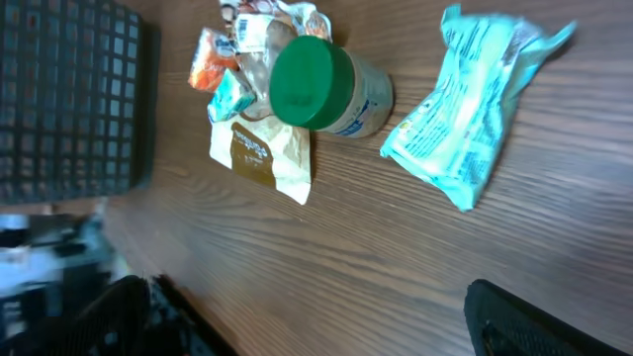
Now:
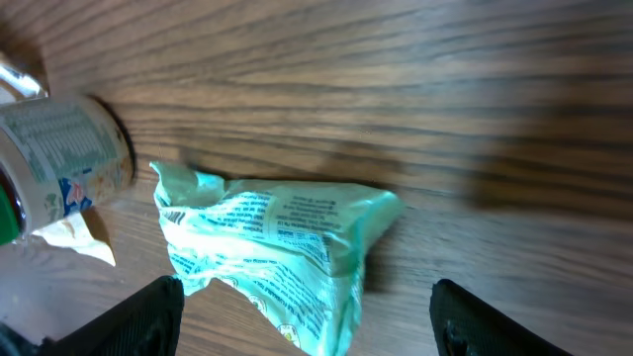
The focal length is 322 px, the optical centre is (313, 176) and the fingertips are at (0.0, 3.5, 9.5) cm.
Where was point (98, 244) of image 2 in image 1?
[304, 181]
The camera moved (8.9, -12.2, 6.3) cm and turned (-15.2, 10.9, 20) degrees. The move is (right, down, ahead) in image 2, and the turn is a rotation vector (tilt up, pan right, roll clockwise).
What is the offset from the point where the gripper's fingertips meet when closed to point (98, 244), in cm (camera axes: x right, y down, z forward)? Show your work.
Match in image 1: (304, 181)
Lens distortion: small
Without the rotation = (304, 181) rotated by (15.2, -10.9, -20) degrees = (228, 109)
Shift in y = 109 − 244 = -135 px
Pixels from centre = 109 − 176 = -67 px
Depth = (focal length × move down − pixels from centre × move ahead) / shift = (322 × (-12.2) − (-67) × 6.3) / (-135) = (-3928.4 − (-422.1)) / (-135) = -3506.3 / (-135) = 26.0 cm
Right of the camera ≈ -17.6 cm
Down from the camera ≈ 5.6 cm
Offset = (right, down, depth) − fingertips = (-17.6, 5.6, 26.0) − (0.0, 3.5, 9.5) = (-17.6, 2.1, 16.5) cm
Between the fingers? no
